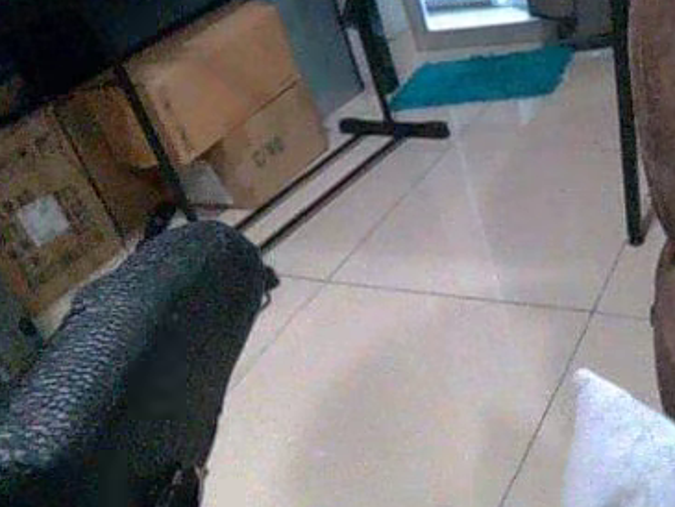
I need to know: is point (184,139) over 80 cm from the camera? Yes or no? yes
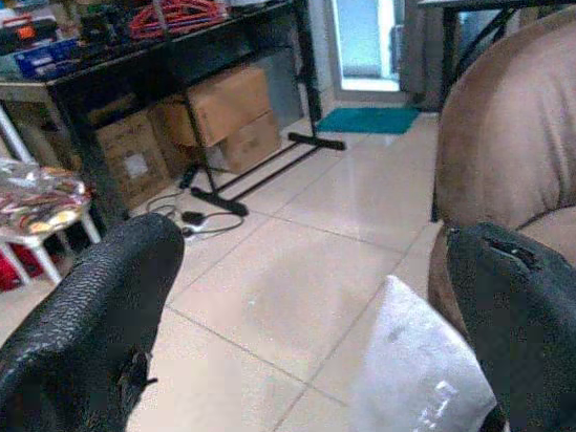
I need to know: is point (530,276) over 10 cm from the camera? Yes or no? no
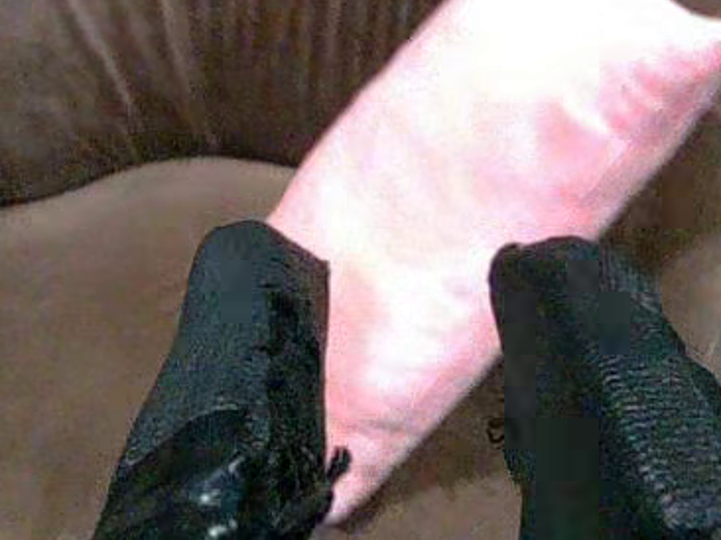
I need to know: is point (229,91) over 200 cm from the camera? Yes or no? no
